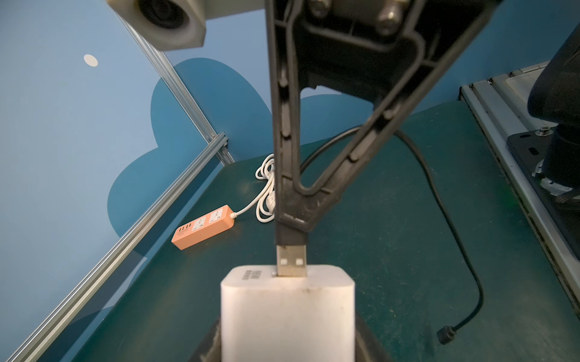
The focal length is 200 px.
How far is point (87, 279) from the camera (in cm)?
41.9
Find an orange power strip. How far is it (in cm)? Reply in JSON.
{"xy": [216, 221], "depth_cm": 43.7}
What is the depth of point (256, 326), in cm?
6.6
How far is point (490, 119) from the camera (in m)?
0.342
